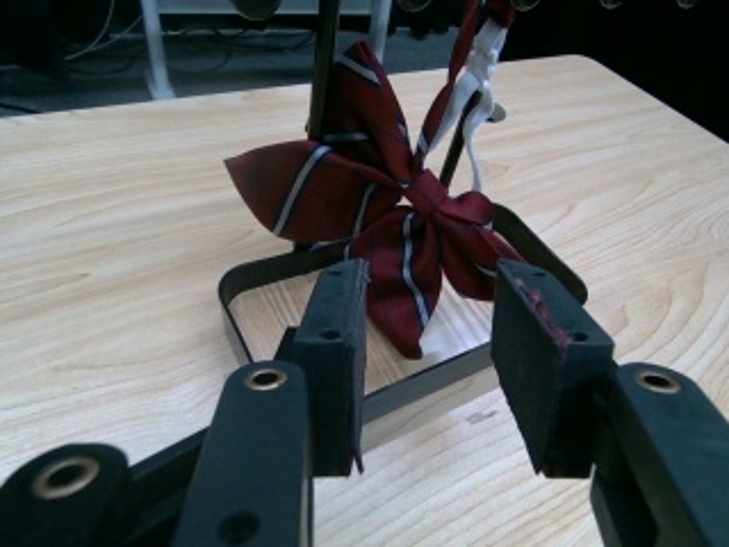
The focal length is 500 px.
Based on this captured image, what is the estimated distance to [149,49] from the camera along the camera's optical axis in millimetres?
1475

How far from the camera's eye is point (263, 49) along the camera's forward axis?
189.1 centimetres

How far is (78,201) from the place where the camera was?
323 mm

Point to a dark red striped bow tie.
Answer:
(379, 210)

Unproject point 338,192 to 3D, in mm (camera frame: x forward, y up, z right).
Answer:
(234, 38, -12)

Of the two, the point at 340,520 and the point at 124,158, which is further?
the point at 124,158

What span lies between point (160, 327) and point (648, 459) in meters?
0.26

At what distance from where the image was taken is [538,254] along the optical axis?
0.32 metres

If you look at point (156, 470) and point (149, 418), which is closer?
point (156, 470)

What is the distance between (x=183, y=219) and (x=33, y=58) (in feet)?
4.60

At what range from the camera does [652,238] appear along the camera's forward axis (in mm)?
384

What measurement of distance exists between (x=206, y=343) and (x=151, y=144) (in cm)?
18.5

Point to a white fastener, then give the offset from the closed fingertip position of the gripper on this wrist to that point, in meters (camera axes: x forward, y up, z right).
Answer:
(481,87), offset (0.087, 0.083, 0.034)

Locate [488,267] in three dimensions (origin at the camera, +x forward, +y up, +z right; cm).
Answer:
(21.6, 0.3, 5.5)

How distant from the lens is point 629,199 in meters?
0.42

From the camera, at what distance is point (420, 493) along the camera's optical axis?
0.745 ft

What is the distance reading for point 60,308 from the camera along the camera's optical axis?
267 millimetres

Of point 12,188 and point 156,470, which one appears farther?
point 12,188

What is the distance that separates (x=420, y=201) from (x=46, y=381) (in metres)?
0.20
